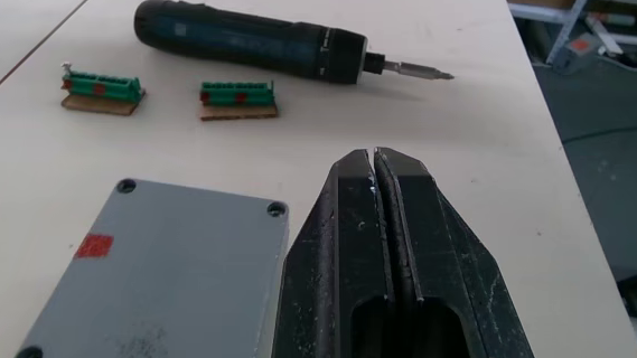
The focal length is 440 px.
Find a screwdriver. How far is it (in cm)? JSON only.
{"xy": [310, 50], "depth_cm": 31.2}
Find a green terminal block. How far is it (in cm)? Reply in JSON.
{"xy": [215, 94], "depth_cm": 28.9}
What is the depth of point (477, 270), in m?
0.06
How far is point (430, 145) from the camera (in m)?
0.30
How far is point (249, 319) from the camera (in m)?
0.14
